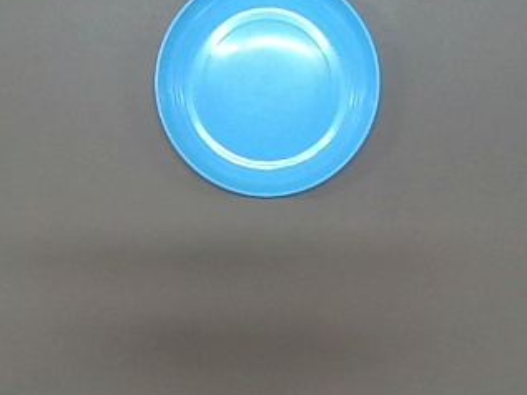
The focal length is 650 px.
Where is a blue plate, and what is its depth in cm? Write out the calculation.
Position in the image: (268, 60)
Edge pixels: (157, 82), (378, 82)
Size in pixels = 378 - 157 = 221 px
Physical size: about 19.5 cm
Distance from the camera = focal length * physical size / size in pixels = 650 * 19.5 / 221 = 57.4 cm
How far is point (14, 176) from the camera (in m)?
0.61
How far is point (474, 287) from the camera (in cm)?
62.5
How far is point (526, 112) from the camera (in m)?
0.59
